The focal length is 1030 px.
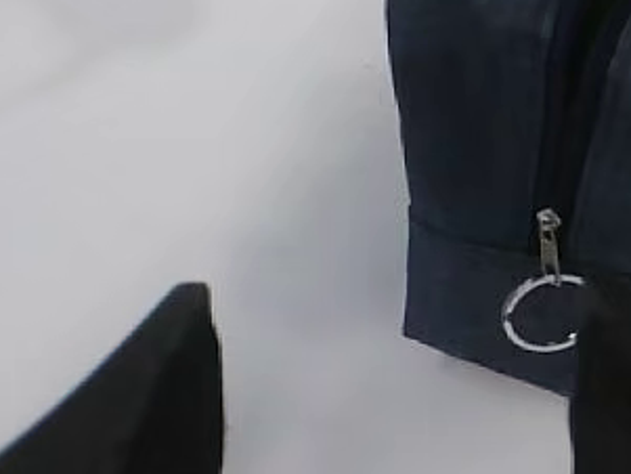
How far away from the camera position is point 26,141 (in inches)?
22.15

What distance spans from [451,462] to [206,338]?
0.273 meters

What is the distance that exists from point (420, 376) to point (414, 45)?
0.164m

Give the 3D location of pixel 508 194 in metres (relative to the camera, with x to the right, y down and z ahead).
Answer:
(0.055, -0.012, 0.288)

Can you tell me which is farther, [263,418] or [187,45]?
[187,45]

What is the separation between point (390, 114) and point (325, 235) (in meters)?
0.076

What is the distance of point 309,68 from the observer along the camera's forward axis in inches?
20.98

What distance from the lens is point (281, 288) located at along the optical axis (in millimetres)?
444

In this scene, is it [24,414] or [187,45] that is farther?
[187,45]

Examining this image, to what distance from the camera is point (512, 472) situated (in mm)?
361

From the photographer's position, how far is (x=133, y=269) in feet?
1.570

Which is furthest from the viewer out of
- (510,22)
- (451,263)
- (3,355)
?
(3,355)

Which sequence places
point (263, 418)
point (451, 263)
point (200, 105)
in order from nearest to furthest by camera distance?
1. point (451, 263)
2. point (263, 418)
3. point (200, 105)

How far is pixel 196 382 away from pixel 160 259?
372 millimetres

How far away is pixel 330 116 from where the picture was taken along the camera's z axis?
19.86 inches

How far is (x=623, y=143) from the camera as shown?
25.1 cm

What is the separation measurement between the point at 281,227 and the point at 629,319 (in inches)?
14.29

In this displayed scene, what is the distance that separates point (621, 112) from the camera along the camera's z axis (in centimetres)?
24.4

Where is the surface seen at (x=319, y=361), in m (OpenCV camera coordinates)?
(0.002, 0.049, 0.415)

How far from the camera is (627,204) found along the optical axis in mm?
266

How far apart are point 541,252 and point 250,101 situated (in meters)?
0.262

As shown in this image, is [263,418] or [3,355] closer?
[263,418]

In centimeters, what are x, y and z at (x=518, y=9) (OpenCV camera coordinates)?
(5.1, -5.7, 24.9)
